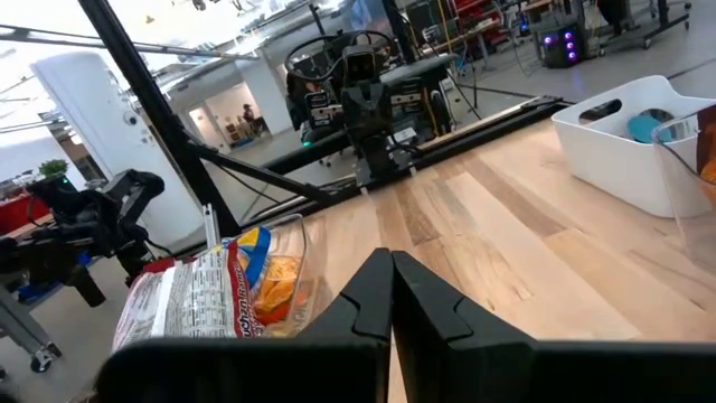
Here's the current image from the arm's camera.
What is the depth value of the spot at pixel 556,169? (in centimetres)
I'd say 52.1 centimetres.
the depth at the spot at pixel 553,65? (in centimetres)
468.1 centimetres, roughly.
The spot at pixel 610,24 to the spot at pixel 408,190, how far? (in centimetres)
It comes to 522.0 centimetres.
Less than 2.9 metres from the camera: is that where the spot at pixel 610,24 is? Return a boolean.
False
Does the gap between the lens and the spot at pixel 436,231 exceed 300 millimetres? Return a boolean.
True
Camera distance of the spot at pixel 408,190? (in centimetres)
Maybe 67.6 centimetres.
